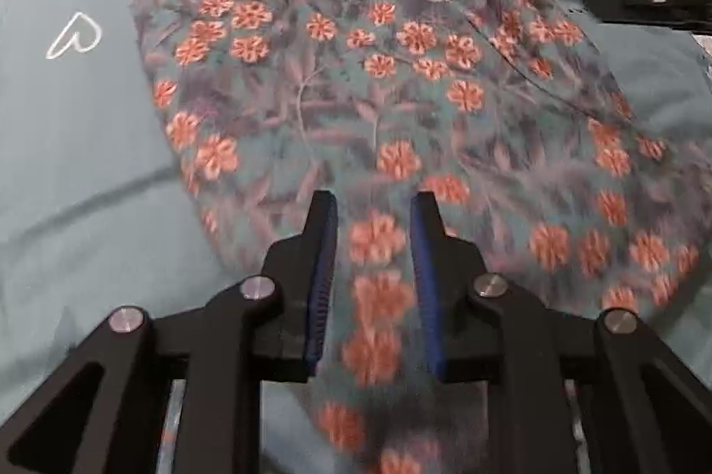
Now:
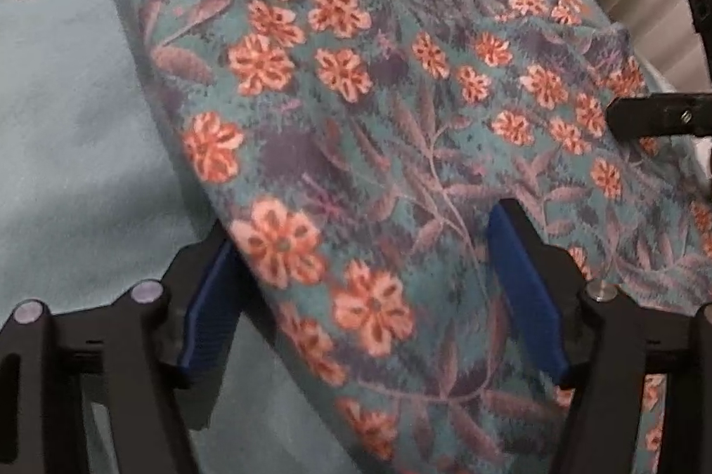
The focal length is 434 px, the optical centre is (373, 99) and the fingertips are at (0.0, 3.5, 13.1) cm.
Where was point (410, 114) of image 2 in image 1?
[294, 63]
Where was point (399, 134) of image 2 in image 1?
[282, 76]
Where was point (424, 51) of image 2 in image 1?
[315, 26]
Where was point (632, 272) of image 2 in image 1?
[481, 167]
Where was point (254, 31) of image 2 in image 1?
[190, 37]
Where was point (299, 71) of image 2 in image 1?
[211, 51]
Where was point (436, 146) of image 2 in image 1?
[311, 79]
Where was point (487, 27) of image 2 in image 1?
[380, 0]
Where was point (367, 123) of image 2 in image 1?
[258, 71]
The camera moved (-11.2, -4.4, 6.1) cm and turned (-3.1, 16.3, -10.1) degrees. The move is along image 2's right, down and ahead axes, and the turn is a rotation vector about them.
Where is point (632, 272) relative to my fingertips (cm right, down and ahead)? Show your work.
Same point in image 1: (481, 167)
Lens distortion: too large to triangulate
Estimated depth: about 12.8 cm
Right of the camera: about 9.5 cm
Down from the camera: about 6.3 cm
Offset = (right, down, depth) - fingertips = (9.5, 6.3, 12.8) - (0.0, 3.5, 13.1) = (9.5, 2.8, -0.3) cm
Between the fingers? no
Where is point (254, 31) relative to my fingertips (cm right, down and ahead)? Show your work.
Same point in image 1: (190, 37)
Lens distortion: too large to triangulate
Estimated depth: about 11.3 cm
Right of the camera = (x - centre x) * depth / focal length = (254 - 373) * 11.3 / 434 = -3.1 cm
Down from the camera = (y - centre y) * depth / focal length = (31 - 99) * 11.3 / 434 = -1.8 cm
Offset = (right, down, depth) - fingertips = (-3.1, -1.8, 11.3) - (0.0, 3.5, 13.1) = (-3.1, -5.3, -1.8) cm
Between the fingers? no
